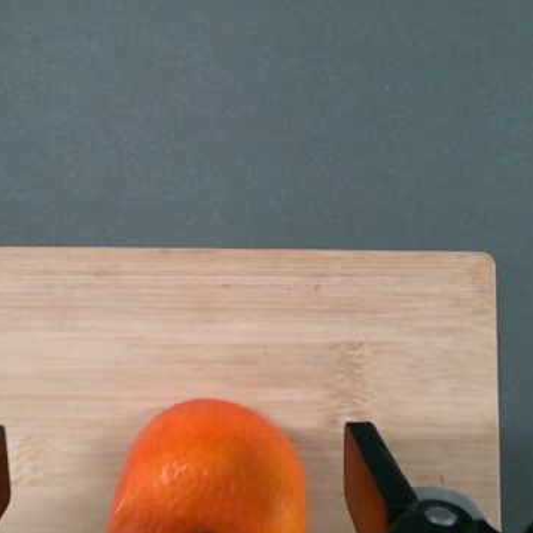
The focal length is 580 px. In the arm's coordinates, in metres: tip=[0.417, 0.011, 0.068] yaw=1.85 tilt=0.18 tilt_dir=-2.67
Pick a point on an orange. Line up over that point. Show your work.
Orange: pixel (210, 505)
Where the gripper would land: (179, 458)
Offset right in the picture ~ 0.009 m
Offset up in the picture ~ -0.011 m
Picture right, in the arm's axes = (cos(yaw), sin(yaw)) = (cos(1.85), sin(1.85)) = (-0.276, 0.961)
Picture up, in the arm's axes = (-sin(yaw), cos(yaw)) = (-0.961, -0.276)
Move = offset right * picture right + offset up * picture up = 0.009 * (-0.276, 0.961) + (-0.011) * (-0.961, -0.276) = (0.008, 0.012) m
Target = tip + move = (0.417, 0.011) + (0.008, 0.012) = (0.425, 0.023) m
Length of the move = sqrt(0.008**2 + 0.012**2) = 0.014 m
Lined up before moving (within 0.02 m)? 0.014 < 0.02, so yes
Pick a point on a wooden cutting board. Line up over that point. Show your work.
Wooden cutting board: pixel (106, 326)
Where the gripper would land: (179, 458)
Offset right in the picture ~ -0.033 m
Offset up in the picture ~ 0.036 m
Picture right, in the arm's axes = (cos(yaw), sin(yaw)) = (cos(1.85), sin(1.85)) = (-0.276, 0.961)
Picture up, in the arm's axes = (-sin(yaw), cos(yaw)) = (-0.961, -0.276)
Move = offset right * picture right + offset up * picture up = -0.033 * (-0.276, 0.961) + 0.036 * (-0.961, -0.276) = (-0.025, -0.042) m
Target = tip + move = (0.417, 0.011) + (-0.025, -0.042) = (0.392, -0.031) m
Length of the move = sqrt((-0.025)**2 + (-0.042)**2) = 0.049 m
Lined up before moving (within 0.02 m)? 0.049 >= 0.02, so no
